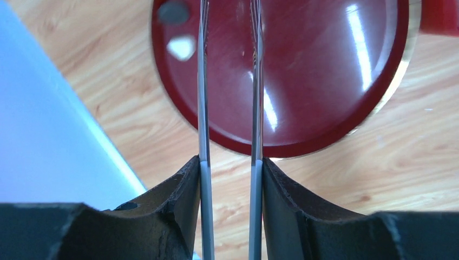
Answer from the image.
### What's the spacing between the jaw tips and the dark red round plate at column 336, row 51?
221 millimetres

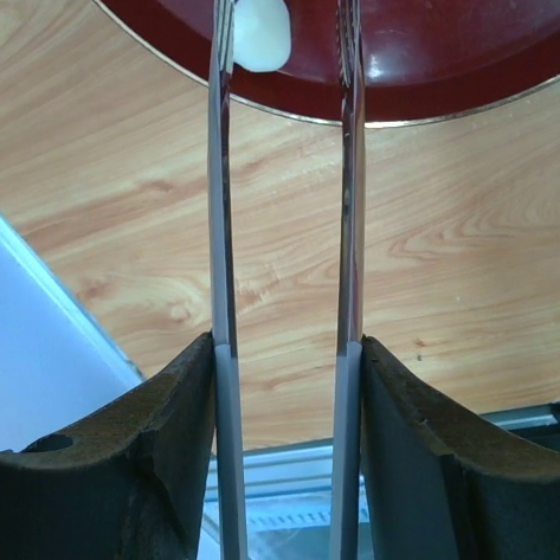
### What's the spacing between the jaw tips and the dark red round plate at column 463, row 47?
164 millimetres

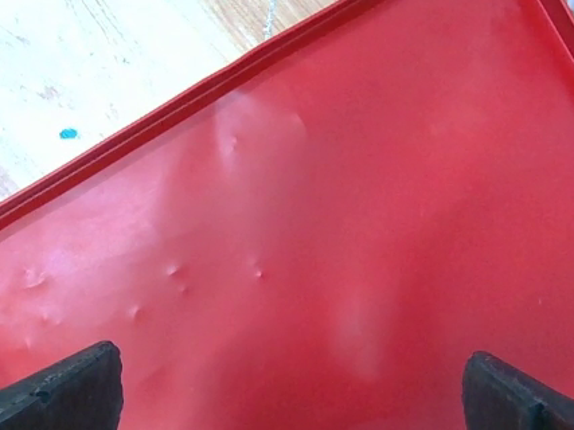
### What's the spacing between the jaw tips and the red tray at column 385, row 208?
81 millimetres

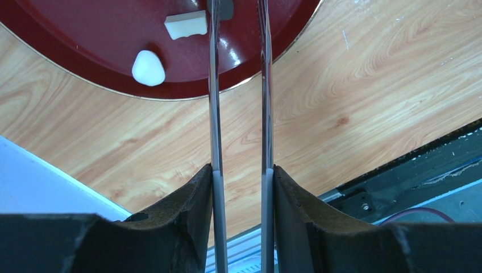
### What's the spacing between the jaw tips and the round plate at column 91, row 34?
206 millimetres

